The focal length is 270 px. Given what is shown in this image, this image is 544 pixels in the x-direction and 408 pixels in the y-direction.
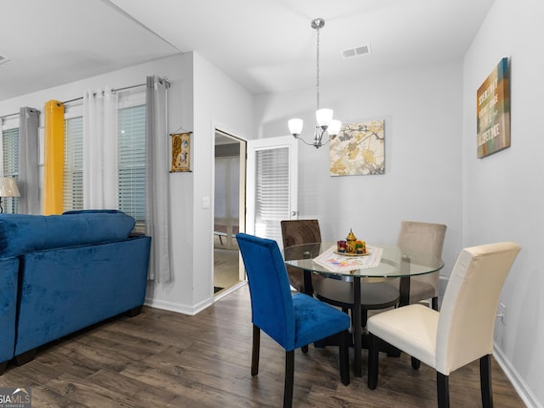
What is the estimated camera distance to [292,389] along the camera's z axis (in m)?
1.46

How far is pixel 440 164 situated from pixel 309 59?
192 cm

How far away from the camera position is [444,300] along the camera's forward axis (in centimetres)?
124

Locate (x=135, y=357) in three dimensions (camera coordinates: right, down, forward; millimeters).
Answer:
(-1023, 1155, 2057)

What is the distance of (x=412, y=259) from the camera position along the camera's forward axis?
2037 millimetres

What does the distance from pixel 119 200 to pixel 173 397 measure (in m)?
2.39

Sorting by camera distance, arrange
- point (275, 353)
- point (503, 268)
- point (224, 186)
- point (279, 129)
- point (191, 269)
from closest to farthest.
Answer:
point (503, 268), point (275, 353), point (191, 269), point (279, 129), point (224, 186)

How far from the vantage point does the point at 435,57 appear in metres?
2.98

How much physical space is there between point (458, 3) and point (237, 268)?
4.36 meters

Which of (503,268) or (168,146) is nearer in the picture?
(503,268)

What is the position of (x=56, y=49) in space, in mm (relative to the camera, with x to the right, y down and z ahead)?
(-2246, -1621, 2880)

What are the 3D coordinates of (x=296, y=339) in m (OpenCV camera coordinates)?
(0.14, 0.75, 1.51)

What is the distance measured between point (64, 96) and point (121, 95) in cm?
112

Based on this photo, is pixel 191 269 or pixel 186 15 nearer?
pixel 186 15

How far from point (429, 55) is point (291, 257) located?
8.89ft

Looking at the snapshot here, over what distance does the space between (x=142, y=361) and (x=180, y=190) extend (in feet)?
5.24

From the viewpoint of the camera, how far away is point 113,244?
2.53 meters

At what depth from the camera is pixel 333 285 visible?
233 cm

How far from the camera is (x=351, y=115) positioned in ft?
11.5

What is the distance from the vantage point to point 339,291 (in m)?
2.16

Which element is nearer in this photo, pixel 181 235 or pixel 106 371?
pixel 106 371

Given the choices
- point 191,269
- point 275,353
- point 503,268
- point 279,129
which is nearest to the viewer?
point 503,268

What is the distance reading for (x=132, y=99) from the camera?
319 cm
